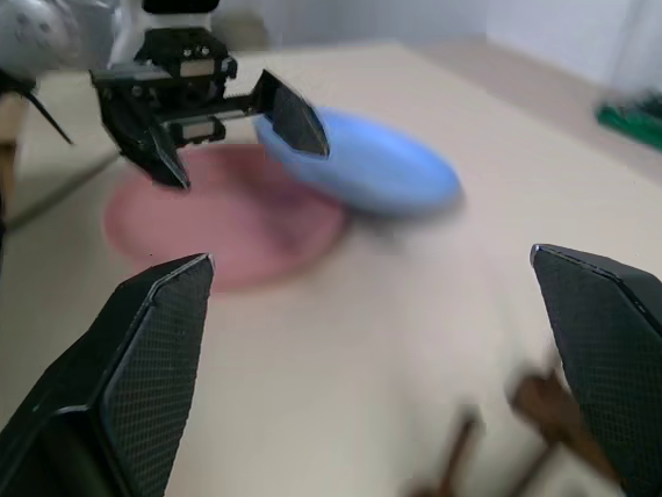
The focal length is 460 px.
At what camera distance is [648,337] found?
2.61 inches

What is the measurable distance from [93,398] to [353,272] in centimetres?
28.4

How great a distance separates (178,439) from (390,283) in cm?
26.2

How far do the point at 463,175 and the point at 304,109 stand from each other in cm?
25.9

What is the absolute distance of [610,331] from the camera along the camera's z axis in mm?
75

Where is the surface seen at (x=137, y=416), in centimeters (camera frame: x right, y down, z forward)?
(-2.7, 2.3, 6.4)

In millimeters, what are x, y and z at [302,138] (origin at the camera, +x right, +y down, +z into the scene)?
(-16, -60, 250)

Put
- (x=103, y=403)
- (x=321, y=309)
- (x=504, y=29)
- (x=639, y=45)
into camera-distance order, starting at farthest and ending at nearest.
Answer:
1. (x=504, y=29)
2. (x=639, y=45)
3. (x=321, y=309)
4. (x=103, y=403)

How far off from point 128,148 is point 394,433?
19.7 cm

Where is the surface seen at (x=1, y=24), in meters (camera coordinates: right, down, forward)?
(-0.201, -0.137, 0.273)

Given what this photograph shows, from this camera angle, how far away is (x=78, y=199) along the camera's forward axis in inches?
15.29

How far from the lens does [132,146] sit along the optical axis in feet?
0.697

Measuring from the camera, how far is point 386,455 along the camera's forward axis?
23.6 centimetres

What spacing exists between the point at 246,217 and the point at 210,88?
137mm

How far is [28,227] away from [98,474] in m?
0.368

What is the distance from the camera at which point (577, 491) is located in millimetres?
221

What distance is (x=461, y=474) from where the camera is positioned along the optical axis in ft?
0.749

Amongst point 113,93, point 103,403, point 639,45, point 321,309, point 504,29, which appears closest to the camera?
point 103,403

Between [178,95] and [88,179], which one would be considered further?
[88,179]

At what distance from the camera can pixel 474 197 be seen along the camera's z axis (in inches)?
16.75

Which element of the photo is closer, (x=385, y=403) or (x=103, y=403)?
(x=103, y=403)

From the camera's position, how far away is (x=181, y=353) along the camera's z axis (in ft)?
0.262

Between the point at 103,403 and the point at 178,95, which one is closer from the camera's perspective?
the point at 103,403
